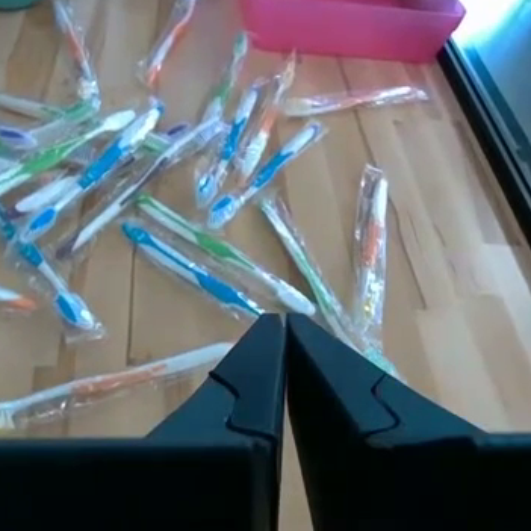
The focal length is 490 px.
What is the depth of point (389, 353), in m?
0.36
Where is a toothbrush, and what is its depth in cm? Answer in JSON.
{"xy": [153, 208], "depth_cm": 39.1}
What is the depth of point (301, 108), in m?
0.51
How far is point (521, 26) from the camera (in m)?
2.65
